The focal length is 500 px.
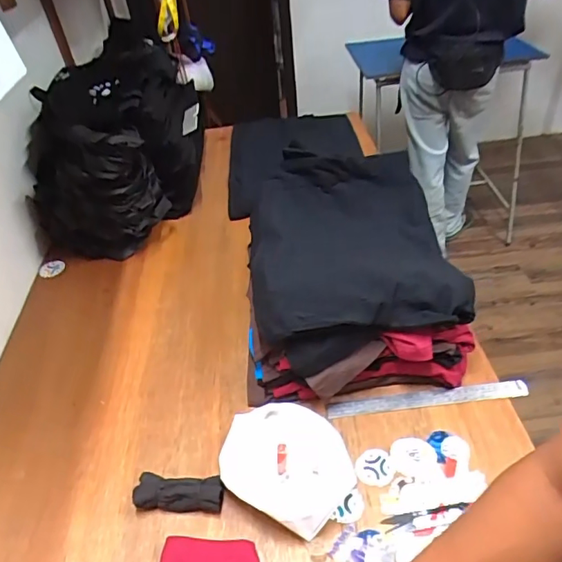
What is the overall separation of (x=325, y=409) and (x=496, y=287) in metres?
1.627

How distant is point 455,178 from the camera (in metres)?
2.212

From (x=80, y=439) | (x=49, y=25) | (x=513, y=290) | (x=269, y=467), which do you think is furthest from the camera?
(x=513, y=290)

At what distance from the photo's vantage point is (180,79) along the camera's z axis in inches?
54.38

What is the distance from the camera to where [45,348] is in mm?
945

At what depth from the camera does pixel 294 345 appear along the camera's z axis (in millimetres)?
753

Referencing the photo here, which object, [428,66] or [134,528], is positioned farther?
[428,66]

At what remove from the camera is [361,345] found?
2.561 ft

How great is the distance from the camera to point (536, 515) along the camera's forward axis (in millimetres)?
390

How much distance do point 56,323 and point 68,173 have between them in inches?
11.91

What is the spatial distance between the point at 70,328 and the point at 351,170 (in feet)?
2.163

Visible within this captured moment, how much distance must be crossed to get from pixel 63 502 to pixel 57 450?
10.1cm

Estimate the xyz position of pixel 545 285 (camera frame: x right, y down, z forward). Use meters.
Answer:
(1.158, 0.018, 2.179)

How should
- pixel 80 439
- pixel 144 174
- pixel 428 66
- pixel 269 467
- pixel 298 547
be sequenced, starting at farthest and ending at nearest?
pixel 428 66 > pixel 144 174 > pixel 80 439 > pixel 269 467 > pixel 298 547

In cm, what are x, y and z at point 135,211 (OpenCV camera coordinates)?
(-31.7, -15.1, 108.3)

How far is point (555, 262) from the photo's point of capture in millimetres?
2287

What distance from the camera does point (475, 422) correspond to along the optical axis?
786 mm

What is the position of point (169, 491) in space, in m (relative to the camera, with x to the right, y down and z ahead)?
(-0.157, 0.297, 0.700)

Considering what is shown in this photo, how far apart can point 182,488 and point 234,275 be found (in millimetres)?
510

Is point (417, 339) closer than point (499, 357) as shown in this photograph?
Yes

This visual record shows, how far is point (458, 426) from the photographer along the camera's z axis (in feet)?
2.566

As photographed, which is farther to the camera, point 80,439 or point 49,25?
point 49,25

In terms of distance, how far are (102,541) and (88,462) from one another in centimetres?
13.0
